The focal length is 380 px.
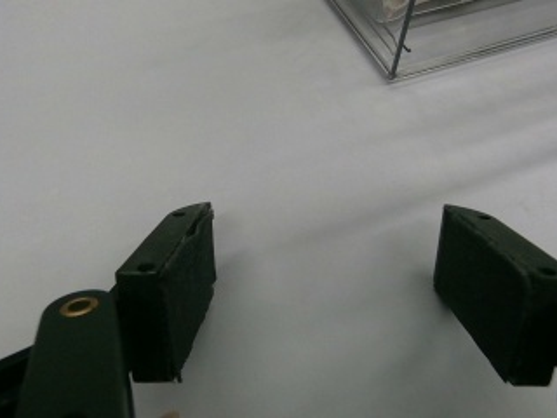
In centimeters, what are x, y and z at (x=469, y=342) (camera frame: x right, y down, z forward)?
(5.0, 3.5, 9.6)

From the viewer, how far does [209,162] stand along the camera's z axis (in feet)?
0.422

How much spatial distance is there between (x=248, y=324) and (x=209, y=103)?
83mm

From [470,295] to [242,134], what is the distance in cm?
8.9

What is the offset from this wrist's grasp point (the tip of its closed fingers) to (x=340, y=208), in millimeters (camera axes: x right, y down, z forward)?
(7, -8, 5)

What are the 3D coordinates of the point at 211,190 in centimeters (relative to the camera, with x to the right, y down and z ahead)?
(-2.2, -0.6, 12.3)

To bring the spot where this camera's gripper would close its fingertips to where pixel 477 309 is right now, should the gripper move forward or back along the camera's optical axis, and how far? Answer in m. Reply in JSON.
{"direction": "back", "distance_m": 0.039}

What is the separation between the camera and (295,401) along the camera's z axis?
0.091 meters

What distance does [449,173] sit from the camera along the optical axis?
0.124 metres

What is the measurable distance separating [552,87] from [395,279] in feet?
0.348

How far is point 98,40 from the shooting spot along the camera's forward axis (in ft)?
0.535

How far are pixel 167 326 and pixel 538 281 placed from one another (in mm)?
63

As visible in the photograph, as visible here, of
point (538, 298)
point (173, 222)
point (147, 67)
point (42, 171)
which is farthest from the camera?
point (147, 67)

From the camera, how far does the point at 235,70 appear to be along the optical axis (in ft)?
0.497

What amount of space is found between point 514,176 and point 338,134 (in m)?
0.060

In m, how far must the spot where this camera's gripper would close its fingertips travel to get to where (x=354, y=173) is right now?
0.026

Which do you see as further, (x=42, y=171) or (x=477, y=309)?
(x=42, y=171)

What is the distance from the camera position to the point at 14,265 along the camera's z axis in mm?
112

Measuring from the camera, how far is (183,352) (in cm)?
7.2

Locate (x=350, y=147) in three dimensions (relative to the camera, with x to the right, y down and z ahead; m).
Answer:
(0.025, -0.021, 0.130)

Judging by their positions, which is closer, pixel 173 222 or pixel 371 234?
pixel 173 222

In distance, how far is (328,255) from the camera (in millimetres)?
110

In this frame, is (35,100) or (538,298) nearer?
(538,298)

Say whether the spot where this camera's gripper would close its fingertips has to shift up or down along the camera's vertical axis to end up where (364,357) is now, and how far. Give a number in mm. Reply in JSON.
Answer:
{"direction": "down", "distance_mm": 31}

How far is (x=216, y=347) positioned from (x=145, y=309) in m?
0.039

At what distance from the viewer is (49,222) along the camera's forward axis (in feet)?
0.389

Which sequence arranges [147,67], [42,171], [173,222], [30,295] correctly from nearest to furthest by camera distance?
1. [173,222]
2. [30,295]
3. [42,171]
4. [147,67]
